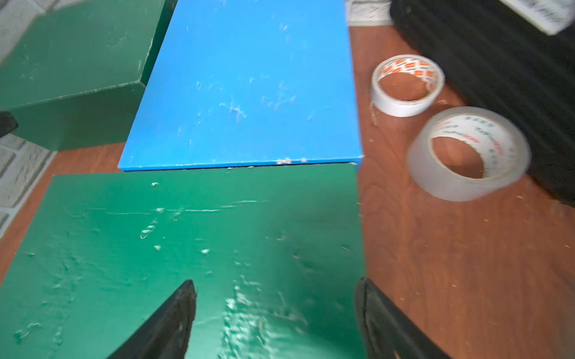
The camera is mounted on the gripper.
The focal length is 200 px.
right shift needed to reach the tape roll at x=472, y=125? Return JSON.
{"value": true}
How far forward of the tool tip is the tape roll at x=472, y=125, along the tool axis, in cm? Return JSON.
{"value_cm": 18.7}
